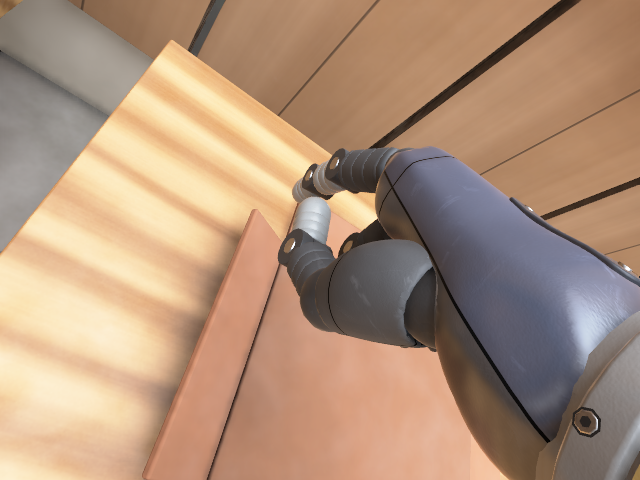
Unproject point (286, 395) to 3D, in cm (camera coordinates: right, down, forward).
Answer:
(-2.4, 11.1, 28.7)

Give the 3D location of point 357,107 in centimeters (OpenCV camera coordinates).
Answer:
(7.7, -27.3, 82.8)

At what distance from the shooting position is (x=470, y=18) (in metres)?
0.64

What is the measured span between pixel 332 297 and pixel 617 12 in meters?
0.73

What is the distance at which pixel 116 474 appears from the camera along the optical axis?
8.78 inches

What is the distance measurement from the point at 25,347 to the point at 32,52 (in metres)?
1.08

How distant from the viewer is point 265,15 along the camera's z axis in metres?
0.71

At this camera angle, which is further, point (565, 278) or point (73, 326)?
point (73, 326)

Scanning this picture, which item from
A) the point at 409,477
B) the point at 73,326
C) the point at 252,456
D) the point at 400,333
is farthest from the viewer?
the point at 409,477

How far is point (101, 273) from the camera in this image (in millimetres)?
254

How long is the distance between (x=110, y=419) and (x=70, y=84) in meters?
1.11

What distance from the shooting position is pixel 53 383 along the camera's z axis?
0.22 m

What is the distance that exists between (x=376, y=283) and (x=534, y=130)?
2.677 ft

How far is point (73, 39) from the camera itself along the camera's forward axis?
93.4cm

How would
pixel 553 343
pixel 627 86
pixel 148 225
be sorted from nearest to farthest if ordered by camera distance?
pixel 553 343 → pixel 148 225 → pixel 627 86

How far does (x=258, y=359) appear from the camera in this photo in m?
0.28

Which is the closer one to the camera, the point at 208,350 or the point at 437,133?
the point at 208,350

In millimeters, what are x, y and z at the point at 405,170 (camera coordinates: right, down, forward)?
(27, -22, 125)

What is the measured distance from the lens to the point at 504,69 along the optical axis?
0.69m

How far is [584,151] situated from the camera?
0.79 metres

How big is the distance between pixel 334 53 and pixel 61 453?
71.9 centimetres

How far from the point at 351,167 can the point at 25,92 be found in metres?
1.19

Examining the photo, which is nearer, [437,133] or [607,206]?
[437,133]
